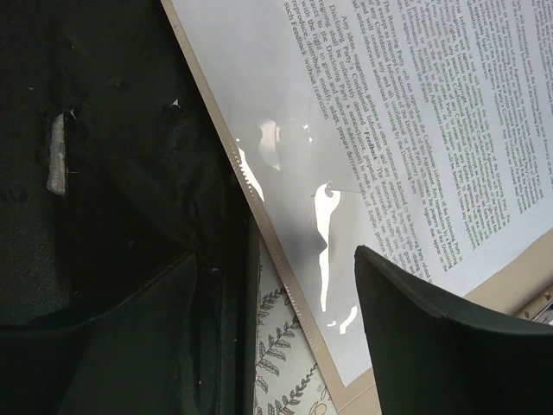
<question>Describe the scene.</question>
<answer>A page of printed text under a shiny clear layer lies at an angle, with a tan border along its edges. To its left is a dark, glossy surface with a few pale marks, and a pale surface with a leafy pattern shows beneath. Two dark gripper fingers reach in from the bottom.</answer>
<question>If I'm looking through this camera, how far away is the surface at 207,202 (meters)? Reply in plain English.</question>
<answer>Roughly 0.144 meters from the viewpoint.</answer>
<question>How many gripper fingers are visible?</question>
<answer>Two dark gripper fingers are visible.</answer>
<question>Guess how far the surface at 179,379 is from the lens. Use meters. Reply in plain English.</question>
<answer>I'd estimate 0.148 meters.</answer>
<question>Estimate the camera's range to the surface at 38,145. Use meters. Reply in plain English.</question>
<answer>It's 0.118 meters away.</answer>
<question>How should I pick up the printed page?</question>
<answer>Grip it gently by an edge and keep it fairly flat so it doesn't crease.</answer>
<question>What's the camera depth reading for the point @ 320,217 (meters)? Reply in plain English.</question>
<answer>That's 0.165 meters.</answer>
